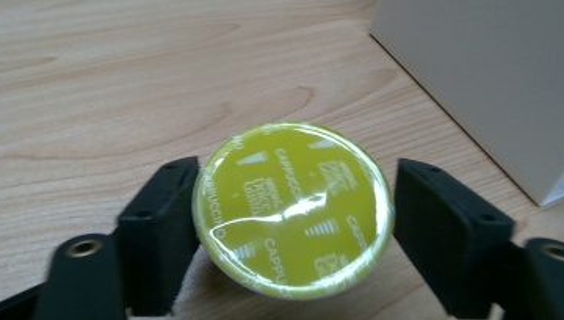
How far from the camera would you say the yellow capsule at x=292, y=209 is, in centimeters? About 7.9 cm
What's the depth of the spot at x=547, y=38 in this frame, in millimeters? About 121 mm
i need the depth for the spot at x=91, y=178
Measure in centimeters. About 12.6 cm
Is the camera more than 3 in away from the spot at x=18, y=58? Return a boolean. True
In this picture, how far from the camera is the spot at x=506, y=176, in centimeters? About 15.0 cm
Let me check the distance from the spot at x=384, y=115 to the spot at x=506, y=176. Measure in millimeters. About 57 mm
